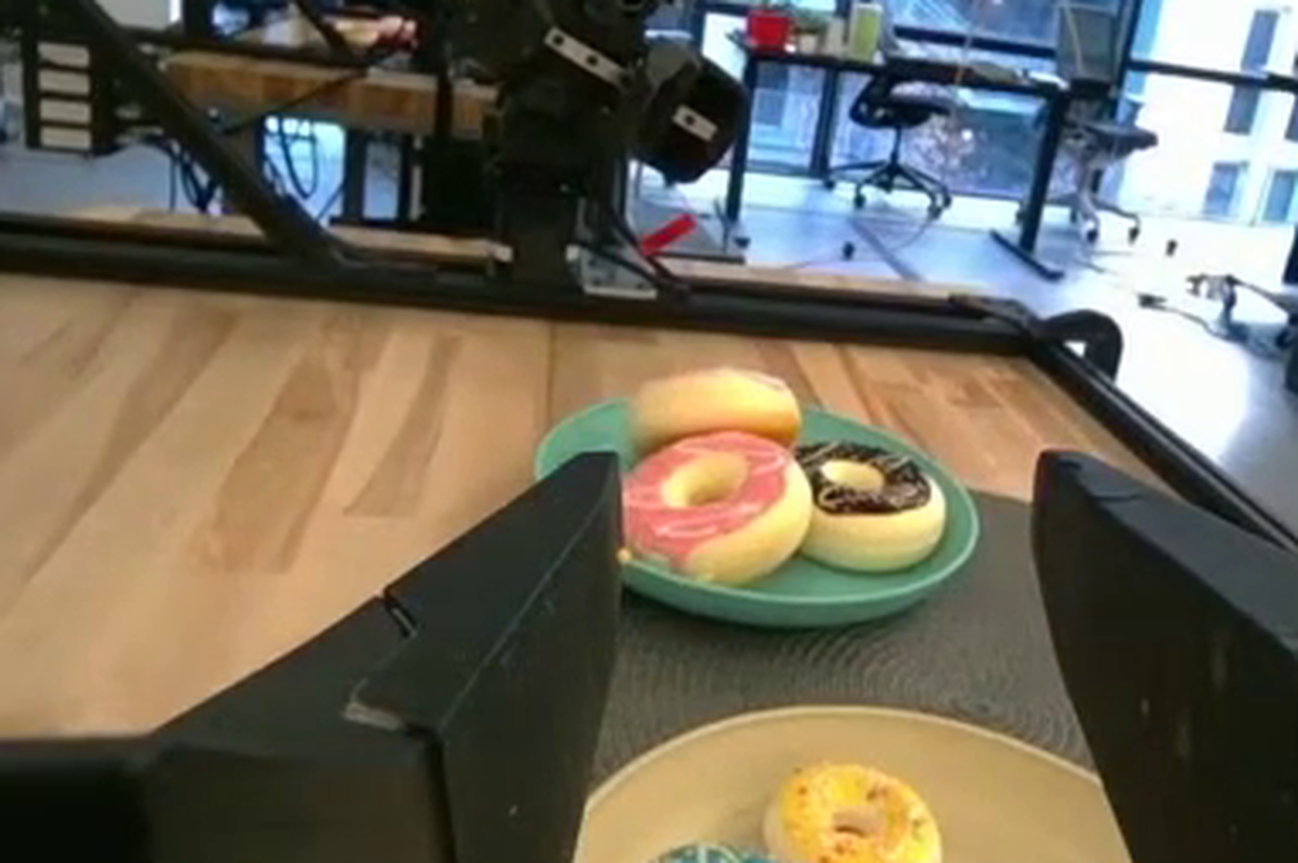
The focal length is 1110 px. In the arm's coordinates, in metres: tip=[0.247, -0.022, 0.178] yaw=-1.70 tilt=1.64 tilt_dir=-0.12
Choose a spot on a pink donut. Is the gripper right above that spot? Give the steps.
Pink donut: pixel (708, 507)
Going straight down, the gripper lands: below the picture
Gap right in the picture ~ -0.014 m
Gap up in the picture ~ 0.314 m
Picture right, in the arm's axes = (cos(yaw), sin(yaw)) = (cos(-1.70), sin(-1.70)) = (-0.129, -0.992)
Picture up, in the arm's axes = (-sin(yaw), cos(yaw)) = (0.992, -0.129)
Move = gap right * picture right + gap up * picture up = -0.014 * (-0.129, -0.992) + 0.314 * (0.992, -0.129) = (0.313, -0.027) m
Goal = tip + move = (0.247, -0.022) + (0.313, -0.027) = (0.560, -0.049) m
Distance to move = sqrt(0.313**2 + (-0.027)**2) = 0.314 m
Lined up (within 0.02 m)? 0.314 >= 0.02, so no
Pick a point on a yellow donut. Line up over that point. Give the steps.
Yellow donut: pixel (851, 823)
Going straight down, the gripper lands: below the picture
Gap right in the picture ~ 0.035 m
Gap up in the picture ~ 0.162 m
Picture right, in the arm's axes = (cos(yaw), sin(yaw)) = (cos(-1.70), sin(-1.70)) = (-0.129, -0.992)
Picture up, in the arm's axes = (-sin(yaw), cos(yaw)) = (0.992, -0.129)
Move = gap right * picture right + gap up * picture up = 0.035 * (-0.129, -0.992) + 0.162 * (0.992, -0.129) = (0.156, -0.056) m
Goal = tip + move = (0.247, -0.022) + (0.156, -0.056) = (0.403, -0.078) m
Distance to move = sqrt(0.156**2 + (-0.056)**2) = 0.166 m
Already lined up (within 0.02 m)? 0.166 >= 0.02, so no
